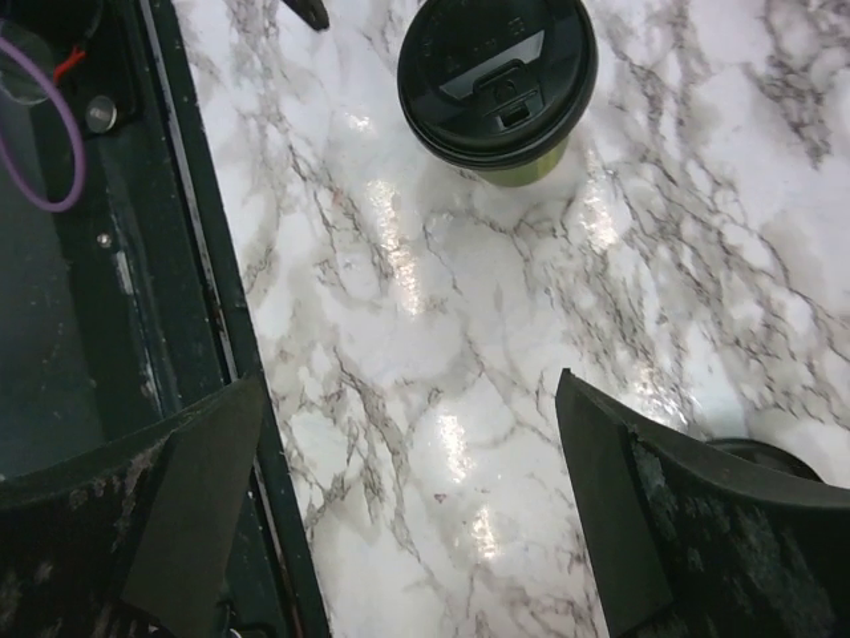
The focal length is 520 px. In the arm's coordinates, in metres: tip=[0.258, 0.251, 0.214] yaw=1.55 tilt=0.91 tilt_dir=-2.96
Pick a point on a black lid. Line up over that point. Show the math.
Black lid: at (497, 73)
Where the gripper would land: (495, 355)
Error right in the image ≈ 0.017 m
Error up in the image ≈ 0.127 m
Image right, in the arm's axes = (cos(yaw), sin(yaw)) = (cos(1.55), sin(1.55)) = (0.021, 1.000)
Image up, in the arm's axes = (-sin(yaw), cos(yaw)) = (-1.000, 0.021)
Move = error right × image right + error up × image up = 0.017 × (0.021, 1.000) + 0.127 × (-1.000, 0.021) = (-0.127, 0.020) m
New position = tip + move = (0.258, 0.251) + (-0.127, 0.020) = (0.131, 0.271) m
Length of the move = √((-0.127)² + 0.020²) = 0.129 m
Lined up before the move (within 0.02 m)? 0.129 ≥ 0.02, so no
